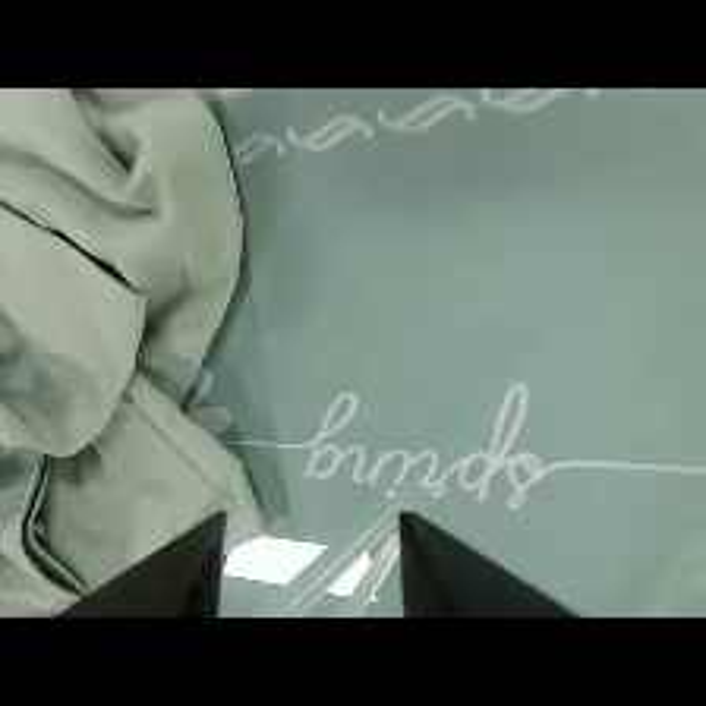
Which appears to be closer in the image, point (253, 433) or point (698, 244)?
point (698, 244)

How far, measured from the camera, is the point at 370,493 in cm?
28.6

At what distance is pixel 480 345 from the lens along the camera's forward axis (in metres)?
0.247

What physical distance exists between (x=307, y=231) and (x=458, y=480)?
10.8 cm

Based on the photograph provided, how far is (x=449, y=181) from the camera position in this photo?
238 mm

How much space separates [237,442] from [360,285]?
0.094m

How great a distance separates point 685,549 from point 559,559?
39 millimetres

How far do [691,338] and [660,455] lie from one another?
0.039 m

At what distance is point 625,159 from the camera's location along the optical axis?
0.208 metres

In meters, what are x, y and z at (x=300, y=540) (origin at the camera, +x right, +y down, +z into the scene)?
(-0.002, 0.065, 0.314)

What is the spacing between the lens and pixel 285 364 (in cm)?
29.4

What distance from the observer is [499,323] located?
0.241 m

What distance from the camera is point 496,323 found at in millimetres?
242

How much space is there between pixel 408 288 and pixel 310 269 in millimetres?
41

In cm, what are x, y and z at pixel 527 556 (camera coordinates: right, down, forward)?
(7.9, 5.8, 25.7)

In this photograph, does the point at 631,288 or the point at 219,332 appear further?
the point at 219,332

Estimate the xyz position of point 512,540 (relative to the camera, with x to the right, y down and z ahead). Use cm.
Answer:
(7.4, 5.3, 26.0)

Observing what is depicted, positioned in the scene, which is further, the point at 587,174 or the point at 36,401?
the point at 36,401

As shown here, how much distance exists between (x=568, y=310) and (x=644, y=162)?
47 mm

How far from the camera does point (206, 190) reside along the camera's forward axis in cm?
27.9

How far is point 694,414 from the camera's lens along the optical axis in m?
0.219
